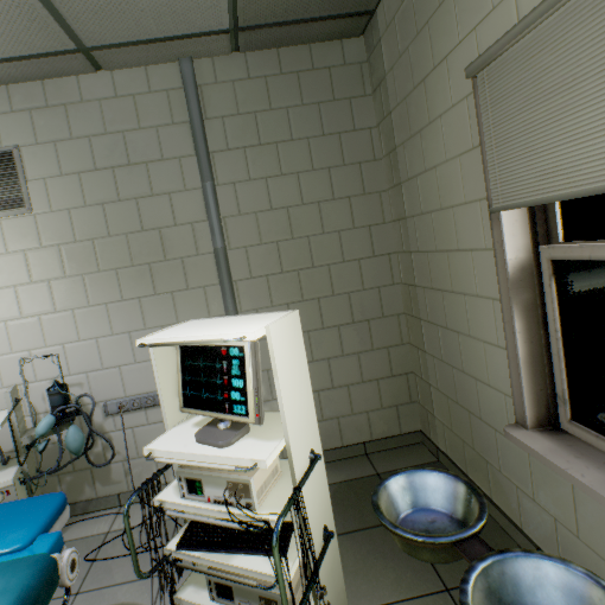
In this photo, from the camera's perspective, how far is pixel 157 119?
8.89 feet

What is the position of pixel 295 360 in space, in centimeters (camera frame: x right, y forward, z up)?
(-3, 154, -23)

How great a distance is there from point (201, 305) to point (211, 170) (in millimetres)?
1038

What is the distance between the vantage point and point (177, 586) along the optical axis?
2206 millimetres

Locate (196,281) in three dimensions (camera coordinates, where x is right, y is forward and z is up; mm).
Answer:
(-834, 2900, 168)

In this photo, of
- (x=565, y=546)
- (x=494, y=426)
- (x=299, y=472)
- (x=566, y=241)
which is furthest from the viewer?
(x=494, y=426)

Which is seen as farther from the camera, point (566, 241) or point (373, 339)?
point (373, 339)

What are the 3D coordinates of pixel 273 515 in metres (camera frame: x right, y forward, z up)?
(-0.11, 1.35, -0.73)

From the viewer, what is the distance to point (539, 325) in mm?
1836

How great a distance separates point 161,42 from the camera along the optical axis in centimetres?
241

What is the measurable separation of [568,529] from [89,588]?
256 cm

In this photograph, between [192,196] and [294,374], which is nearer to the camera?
[294,374]

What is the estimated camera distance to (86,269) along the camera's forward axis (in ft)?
9.08

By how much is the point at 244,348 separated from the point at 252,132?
6.77 feet

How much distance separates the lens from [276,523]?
124 centimetres

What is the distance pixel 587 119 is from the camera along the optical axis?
4.06 feet

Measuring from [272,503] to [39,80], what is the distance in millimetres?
3166

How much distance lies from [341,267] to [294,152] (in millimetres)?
971

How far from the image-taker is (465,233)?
209 centimetres

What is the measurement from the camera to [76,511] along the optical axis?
2.96 meters

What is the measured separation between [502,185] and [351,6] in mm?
1738

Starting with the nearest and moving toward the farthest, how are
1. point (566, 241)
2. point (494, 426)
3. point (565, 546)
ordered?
point (566, 241)
point (565, 546)
point (494, 426)
